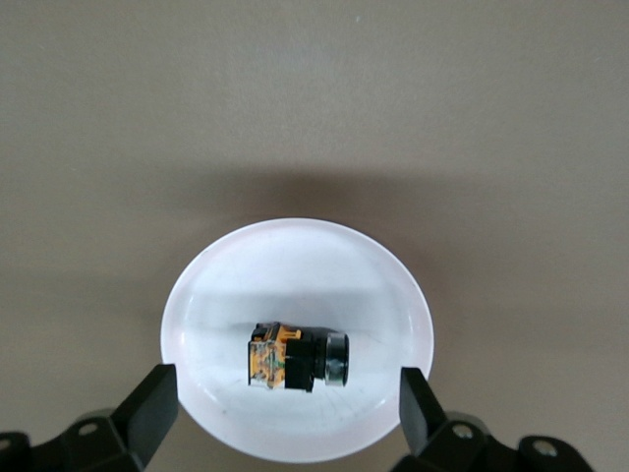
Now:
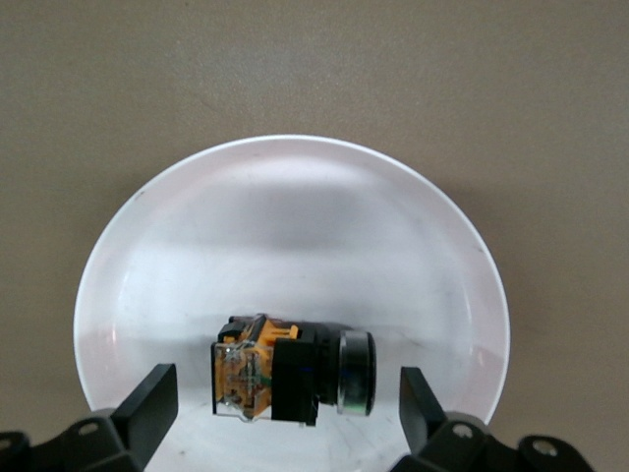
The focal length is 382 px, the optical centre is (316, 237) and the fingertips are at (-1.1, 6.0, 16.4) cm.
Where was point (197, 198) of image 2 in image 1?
[236, 251]
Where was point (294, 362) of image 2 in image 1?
[299, 354]
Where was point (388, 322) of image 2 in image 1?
[359, 327]
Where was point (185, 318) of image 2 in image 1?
[227, 324]
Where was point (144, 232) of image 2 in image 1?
[203, 272]
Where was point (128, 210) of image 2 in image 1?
[196, 262]
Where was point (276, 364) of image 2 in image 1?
[288, 354]
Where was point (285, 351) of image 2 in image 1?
[293, 347]
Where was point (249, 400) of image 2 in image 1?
[270, 376]
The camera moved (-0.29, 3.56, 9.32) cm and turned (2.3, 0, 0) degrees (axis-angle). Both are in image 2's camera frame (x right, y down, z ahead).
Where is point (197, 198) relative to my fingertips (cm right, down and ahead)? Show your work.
Same point in image 1: (236, 251)
Lens distortion: small
Without the rotation = (236, 251) rotated by (-2.3, 0, 0) degrees = (236, 266)
Shift in y = 266 - 198 = 68 px
Pixels from centre = 266 - 237 = 29 px
Depth = (focal length * move down - pixels from centre * move ahead) / shift = (382 * 3.56 - 29 * 9.32) / 68 = (1359.92 - 270.28) / 68 = 1089.64 / 68 = 16.0 cm
Right of the camera = (x - centre x) * depth / focal length = (197 - 316) * 16.0 / 382 = -5.0 cm
Down from the camera = (y - centre y) * depth / focal length = (198 - 237) * 16.0 / 382 = -1.6 cm
From the fingertips = (right, down, depth) - fingertips = (-5.0, -1.6, 16.0) - (-1.1, 6.0, 16.4) = (-3.9, -7.6, -0.4) cm
Between the fingers? no
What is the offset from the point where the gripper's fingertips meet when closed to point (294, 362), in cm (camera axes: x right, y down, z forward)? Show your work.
Same point in image 1: (299, 354)
Lens distortion: small
Without the rotation = (299, 354) rotated by (-2.3, 0, 0) degrees = (299, 371)
Shift in y = 371 - 362 = 9 px, too small to triangulate
Depth by eye: about 15.3 cm
Right of the camera = (x - centre x) * depth / focal length = (294 - 316) * 15.3 / 382 = -0.9 cm
Down from the camera = (y - centre y) * depth / focal length = (362 - 237) * 15.3 / 382 = 5.0 cm
From the fingertips = (right, down, depth) - fingertips = (-0.9, 5.0, 15.3) - (-1.1, 6.0, 16.4) = (0.2, -1.0, -1.1) cm
Between the fingers? maybe
